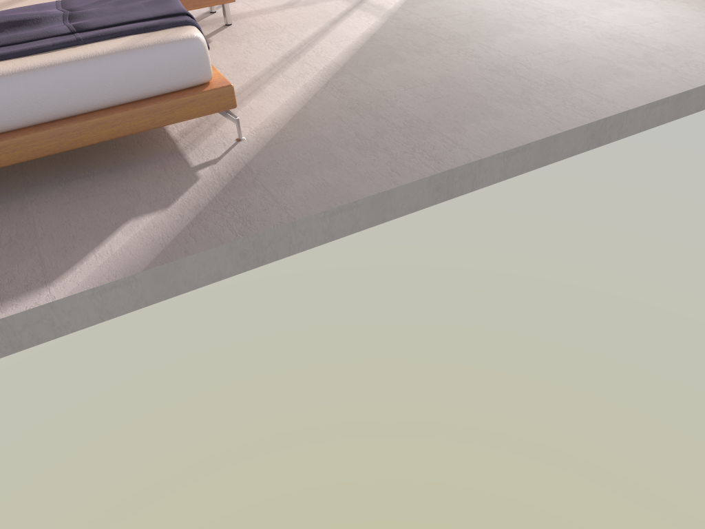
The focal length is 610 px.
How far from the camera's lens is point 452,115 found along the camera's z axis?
338 centimetres

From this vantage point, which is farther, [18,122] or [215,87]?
[215,87]

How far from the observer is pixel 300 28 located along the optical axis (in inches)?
184

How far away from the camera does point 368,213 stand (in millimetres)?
2825

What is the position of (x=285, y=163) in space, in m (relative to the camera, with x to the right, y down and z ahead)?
(-0.33, -0.50, 3.04)

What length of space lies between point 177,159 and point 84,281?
973 mm

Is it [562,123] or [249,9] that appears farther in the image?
[249,9]

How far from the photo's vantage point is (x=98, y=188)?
116 inches

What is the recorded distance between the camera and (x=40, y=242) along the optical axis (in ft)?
8.55

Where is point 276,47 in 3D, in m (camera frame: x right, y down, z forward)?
(-0.54, -1.55, 4.37)

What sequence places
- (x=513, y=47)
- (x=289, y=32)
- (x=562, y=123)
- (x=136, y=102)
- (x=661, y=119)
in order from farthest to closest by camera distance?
(x=289, y=32) → (x=513, y=47) → (x=661, y=119) → (x=562, y=123) → (x=136, y=102)

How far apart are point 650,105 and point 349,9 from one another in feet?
8.63

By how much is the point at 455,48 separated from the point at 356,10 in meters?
1.19

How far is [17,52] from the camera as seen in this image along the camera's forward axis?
9.07ft

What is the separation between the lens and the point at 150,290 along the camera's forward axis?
8.14 feet

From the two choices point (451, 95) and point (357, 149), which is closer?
point (357, 149)

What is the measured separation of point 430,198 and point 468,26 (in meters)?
2.19

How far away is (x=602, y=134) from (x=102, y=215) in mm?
2606

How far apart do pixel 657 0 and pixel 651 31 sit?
2.52 ft

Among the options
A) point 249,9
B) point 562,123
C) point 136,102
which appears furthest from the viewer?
point 249,9

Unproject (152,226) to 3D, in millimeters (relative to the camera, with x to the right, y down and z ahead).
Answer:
(-872, -167, 2663)

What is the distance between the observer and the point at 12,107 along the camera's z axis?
8.82ft

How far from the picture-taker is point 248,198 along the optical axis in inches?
110
